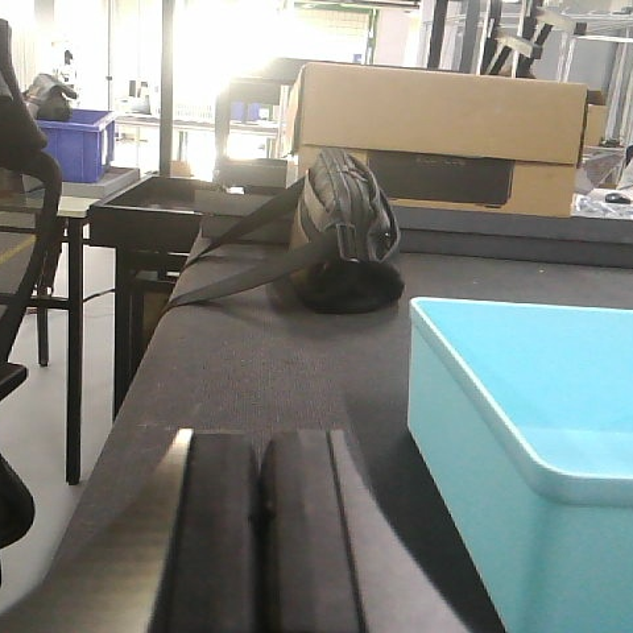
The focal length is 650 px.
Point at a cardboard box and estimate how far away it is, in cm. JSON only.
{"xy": [487, 144], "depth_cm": 107.6}
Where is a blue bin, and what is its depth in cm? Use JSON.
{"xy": [547, 408], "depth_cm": 47.7}
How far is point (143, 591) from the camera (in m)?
0.07
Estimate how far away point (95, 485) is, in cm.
38.6
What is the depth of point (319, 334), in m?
0.67
